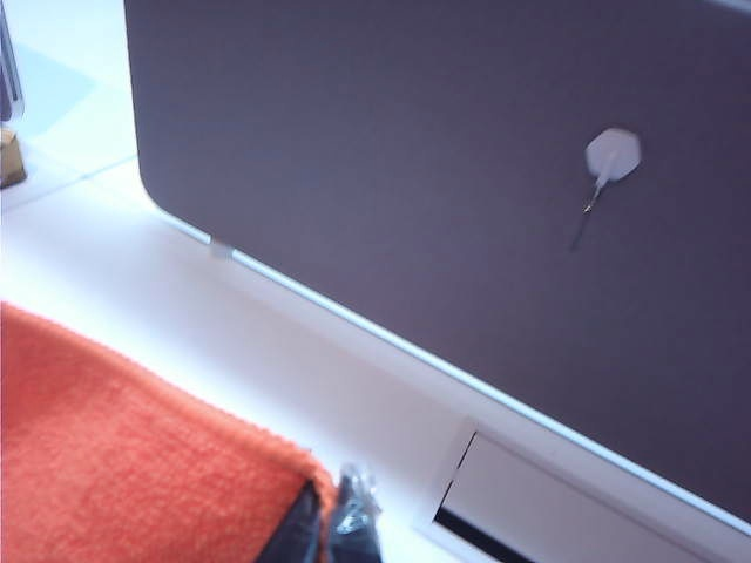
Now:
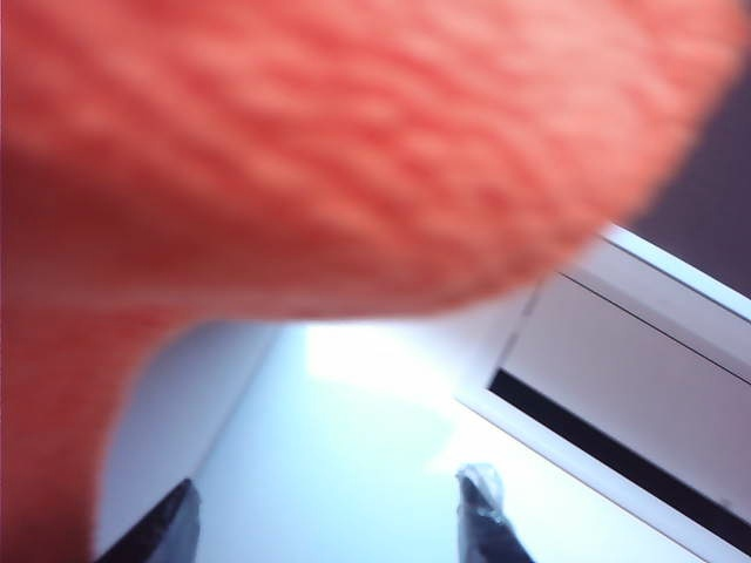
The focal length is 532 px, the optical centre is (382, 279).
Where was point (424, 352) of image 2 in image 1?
[391, 497]
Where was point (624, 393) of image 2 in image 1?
[525, 519]
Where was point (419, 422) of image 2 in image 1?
[389, 545]
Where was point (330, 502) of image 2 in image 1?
out of view
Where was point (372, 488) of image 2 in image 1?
out of view
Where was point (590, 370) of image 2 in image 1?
[502, 503]
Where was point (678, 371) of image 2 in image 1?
[562, 501]
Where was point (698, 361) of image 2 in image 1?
[576, 494]
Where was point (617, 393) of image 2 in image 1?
[520, 519]
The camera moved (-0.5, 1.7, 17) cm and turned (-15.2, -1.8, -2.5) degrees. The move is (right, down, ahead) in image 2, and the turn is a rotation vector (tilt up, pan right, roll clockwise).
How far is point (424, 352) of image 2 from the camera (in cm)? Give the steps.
In image 1: (391, 497)
Lens distortion: small
Corrected for the turn = (391, 497) rotated by (15.2, 1.8, 2.5) degrees = (401, 346)
Disparity in x = 401 - 424 = -23 px
Pixels from centre = 401 - 382 = 19 px
Depth = (focal length * move right - pixels from centre * move ahead) / disparity = (532 * (-0.5) - 19 * 17) / (-23) = (-266 - 323) / (-23) = -589 / (-23) = 25.6 cm
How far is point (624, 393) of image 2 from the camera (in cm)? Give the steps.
In image 1: (525, 519)
Lens distortion: small
Corrected for the turn = (525, 519) rotated by (15.2, 1.8, 2.5) degrees = (524, 371)
Disparity in x = 524 - 624 = -100 px
Pixels from centre = 524 - 382 = 142 px
Depth = (focal length * move right - pixels from centre * move ahead) / disparity = (532 * (-0.5) - 142 * 17) / (-100) = (-266 - 2414) / (-100) = -2680 / (-100) = 26.8 cm
